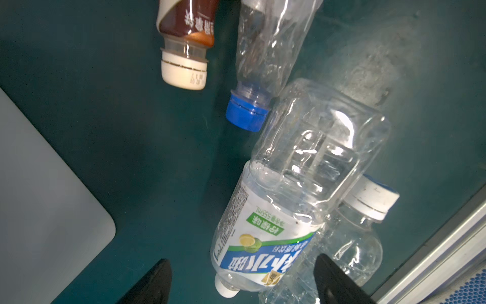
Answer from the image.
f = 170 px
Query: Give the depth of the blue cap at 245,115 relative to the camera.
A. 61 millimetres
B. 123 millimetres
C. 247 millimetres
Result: B. 123 millimetres
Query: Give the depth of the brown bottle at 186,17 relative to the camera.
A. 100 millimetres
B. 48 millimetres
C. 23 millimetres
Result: A. 100 millimetres
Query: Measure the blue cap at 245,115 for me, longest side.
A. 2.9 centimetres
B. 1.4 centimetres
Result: A. 2.9 centimetres
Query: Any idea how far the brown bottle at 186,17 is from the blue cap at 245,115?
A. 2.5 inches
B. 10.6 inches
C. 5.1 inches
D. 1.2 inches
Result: A. 2.5 inches
